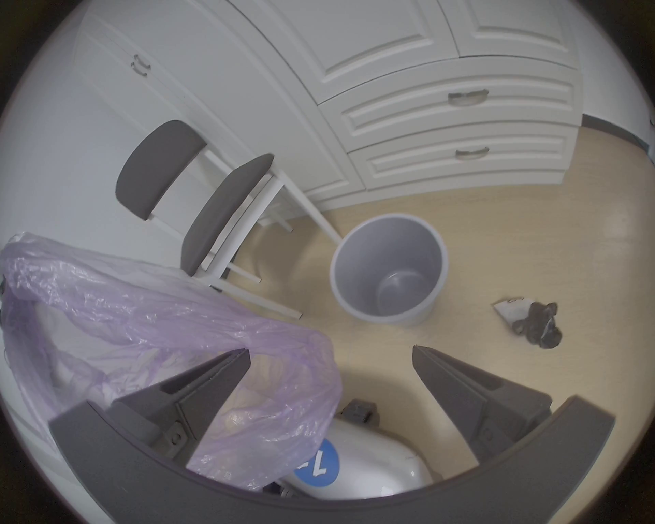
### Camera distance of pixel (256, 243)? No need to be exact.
Somewhere near 1.12 metres.

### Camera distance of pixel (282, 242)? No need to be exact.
Somewhere near 0.96 metres.

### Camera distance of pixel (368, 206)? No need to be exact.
Somewhere near 0.74 metres.

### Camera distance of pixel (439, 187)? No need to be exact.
Somewhere near 0.57 metres.

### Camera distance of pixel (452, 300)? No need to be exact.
Somewhere near 0.42 metres.

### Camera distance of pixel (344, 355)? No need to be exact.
Somewhere near 0.51 metres.

